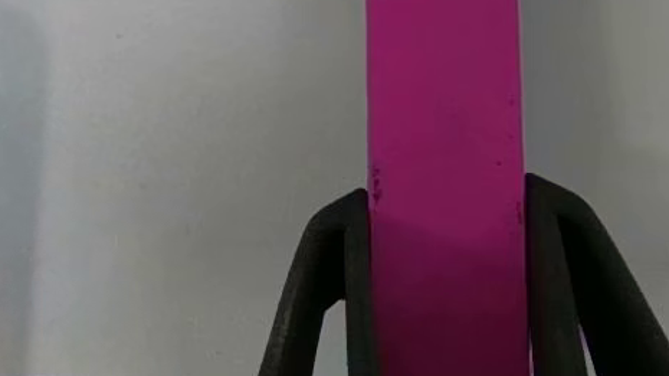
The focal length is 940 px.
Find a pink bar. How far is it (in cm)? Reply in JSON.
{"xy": [442, 16], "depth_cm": 12.0}
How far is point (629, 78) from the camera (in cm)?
13.3
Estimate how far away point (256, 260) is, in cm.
13.7
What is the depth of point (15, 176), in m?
0.139
